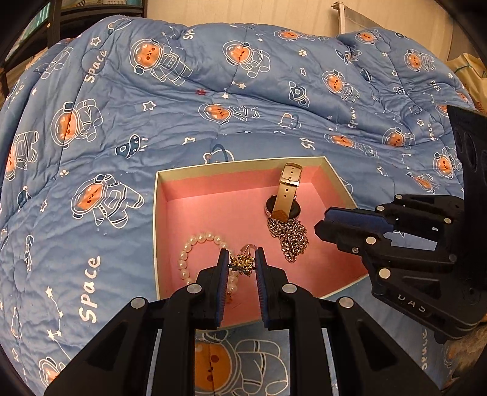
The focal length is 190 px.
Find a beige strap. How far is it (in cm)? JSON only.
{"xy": [291, 172], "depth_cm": 17.3}
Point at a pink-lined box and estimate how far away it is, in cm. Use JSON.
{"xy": [222, 198], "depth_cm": 21.8}
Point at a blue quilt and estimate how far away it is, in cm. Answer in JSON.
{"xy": [124, 102], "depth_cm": 25.3}
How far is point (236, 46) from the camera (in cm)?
28.9
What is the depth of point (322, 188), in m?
0.228
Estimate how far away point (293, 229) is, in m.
0.202
